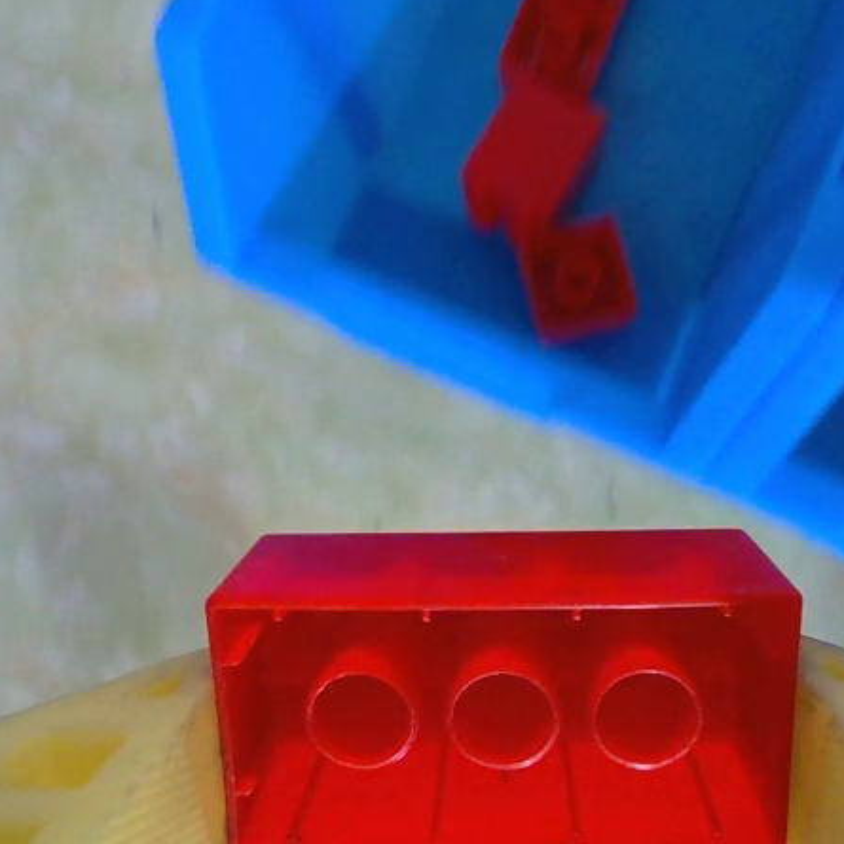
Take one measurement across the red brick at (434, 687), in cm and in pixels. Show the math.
True size ≈ 6.0 cm
Opposite edges: (215, 687), (793, 687)
Size in the image = 793 − 215 = 578 px
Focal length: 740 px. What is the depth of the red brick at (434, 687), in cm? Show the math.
Distance = focal length × true size ÷ size in the image = 740 × 6.0 ÷ 578 = 7.7 cm
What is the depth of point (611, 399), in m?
0.196
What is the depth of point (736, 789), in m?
0.080
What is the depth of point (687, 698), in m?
0.080
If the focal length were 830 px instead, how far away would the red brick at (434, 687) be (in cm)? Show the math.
Distance = focal length × true size ÷ size in the image = 830 × 6.0 ÷ 578 = 8.6 cm
